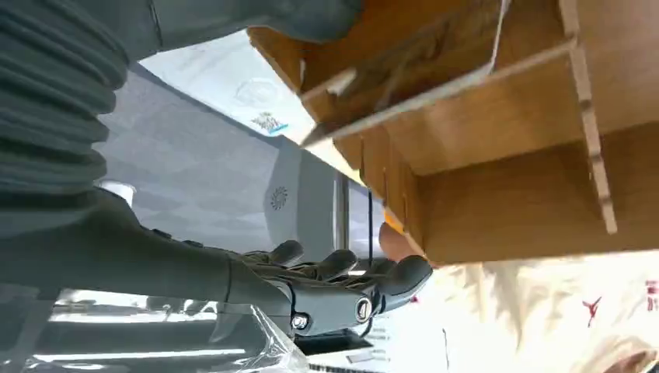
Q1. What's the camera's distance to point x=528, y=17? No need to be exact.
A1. Looks like 0.11 m.

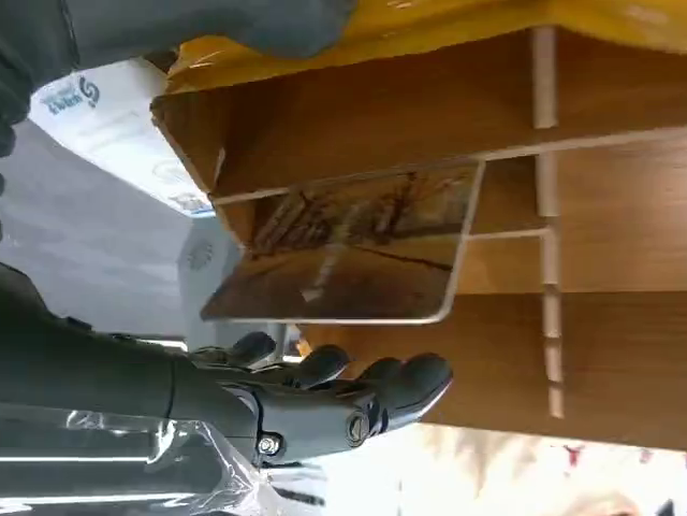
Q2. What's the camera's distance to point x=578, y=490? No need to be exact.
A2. Looks like 0.70 m.

